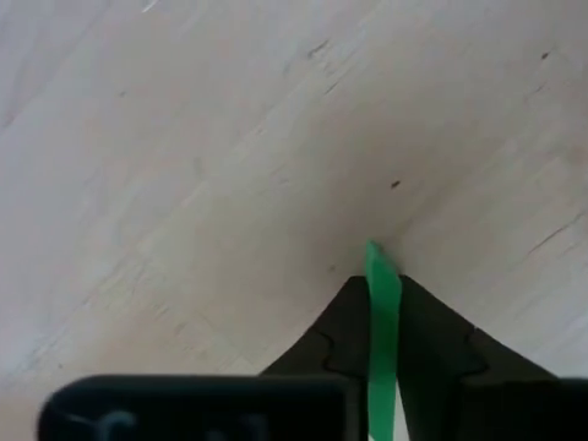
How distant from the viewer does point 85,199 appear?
0.11 m

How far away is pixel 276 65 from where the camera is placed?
3.85 inches

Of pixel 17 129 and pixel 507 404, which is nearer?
pixel 507 404

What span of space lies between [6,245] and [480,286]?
0.13 m

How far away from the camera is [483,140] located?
94mm

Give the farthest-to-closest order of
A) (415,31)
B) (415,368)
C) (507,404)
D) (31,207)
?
(31,207) → (415,31) → (415,368) → (507,404)

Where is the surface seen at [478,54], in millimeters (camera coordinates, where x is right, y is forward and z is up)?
(44, 91, 39)

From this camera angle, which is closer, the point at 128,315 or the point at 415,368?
the point at 415,368

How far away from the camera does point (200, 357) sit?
0.12m

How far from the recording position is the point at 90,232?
0.371 feet

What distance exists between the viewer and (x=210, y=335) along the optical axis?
11.4 cm

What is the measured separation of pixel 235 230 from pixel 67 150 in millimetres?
49

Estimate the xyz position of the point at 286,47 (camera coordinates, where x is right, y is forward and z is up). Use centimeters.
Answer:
(-0.2, 9.7, 4.2)

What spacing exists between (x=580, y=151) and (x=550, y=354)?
5.5cm

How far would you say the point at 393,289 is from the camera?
9.0 centimetres

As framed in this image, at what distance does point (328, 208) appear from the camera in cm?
10.3

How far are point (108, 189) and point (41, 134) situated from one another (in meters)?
0.02
